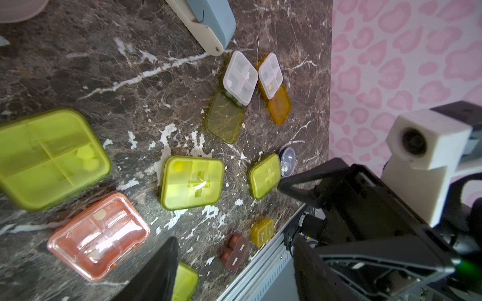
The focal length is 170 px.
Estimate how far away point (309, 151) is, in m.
0.554
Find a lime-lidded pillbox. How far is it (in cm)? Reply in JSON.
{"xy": [240, 78], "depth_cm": 28.5}
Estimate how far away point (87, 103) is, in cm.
17.1
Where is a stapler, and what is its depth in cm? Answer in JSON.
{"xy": [206, 23], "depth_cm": 21.4}
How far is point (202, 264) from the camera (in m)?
0.297
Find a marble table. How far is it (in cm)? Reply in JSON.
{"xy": [130, 78], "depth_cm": 19.4}
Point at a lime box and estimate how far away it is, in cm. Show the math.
Position in the image: (192, 182)
Edge pixels: (190, 208), (194, 157)
Span in the image = sqrt((194 - 190)^2 + (208 - 157)^2) = 51 px
Physical span ≈ 6.9 cm
Depth = focal length * physical span / span in the image = 170 * 6.9 / 51 = 23.0 cm
